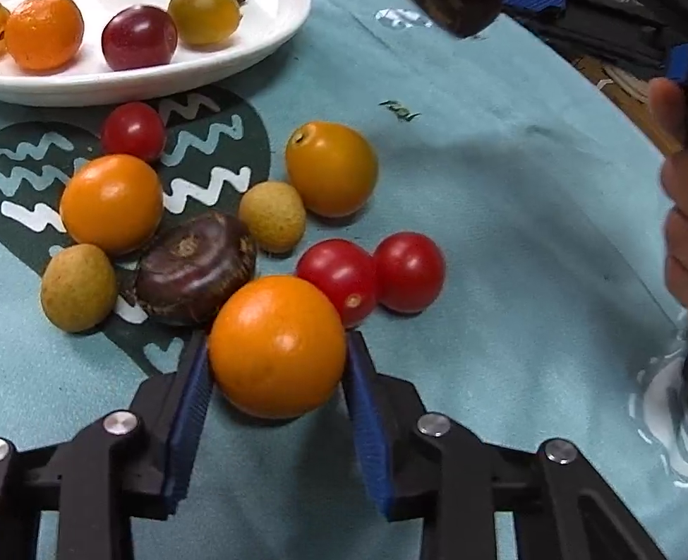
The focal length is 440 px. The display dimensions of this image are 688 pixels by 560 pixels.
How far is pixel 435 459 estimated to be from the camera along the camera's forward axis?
78 millimetres

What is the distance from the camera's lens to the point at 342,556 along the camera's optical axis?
0.114 metres

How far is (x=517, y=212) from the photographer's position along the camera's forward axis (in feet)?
0.726

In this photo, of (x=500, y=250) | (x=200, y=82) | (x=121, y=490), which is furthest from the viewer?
(x=500, y=250)

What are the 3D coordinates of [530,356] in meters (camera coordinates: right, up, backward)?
(0.080, -0.034, -0.171)

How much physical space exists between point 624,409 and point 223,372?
180 mm

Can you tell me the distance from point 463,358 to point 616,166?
0.251 meters

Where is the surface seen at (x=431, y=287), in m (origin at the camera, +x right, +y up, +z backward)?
(0.031, -0.003, -0.153)

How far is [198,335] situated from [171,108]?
0.134 meters

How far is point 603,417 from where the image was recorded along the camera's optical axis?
6.38 inches

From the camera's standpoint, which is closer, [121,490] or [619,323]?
[121,490]

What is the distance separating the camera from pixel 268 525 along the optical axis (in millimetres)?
113

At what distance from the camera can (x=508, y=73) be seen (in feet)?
1.045

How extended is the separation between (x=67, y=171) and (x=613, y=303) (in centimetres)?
27.9

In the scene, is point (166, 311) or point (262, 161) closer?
point (166, 311)

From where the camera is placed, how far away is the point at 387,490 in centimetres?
7.3

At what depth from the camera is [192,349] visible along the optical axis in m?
0.109

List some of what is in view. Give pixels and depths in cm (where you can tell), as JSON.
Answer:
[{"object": "dark water chestnut", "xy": [195, 267]}, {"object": "yellow-orange fruit", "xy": [330, 168], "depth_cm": 15.8}, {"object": "large orange", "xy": [276, 346], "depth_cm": 10.4}]
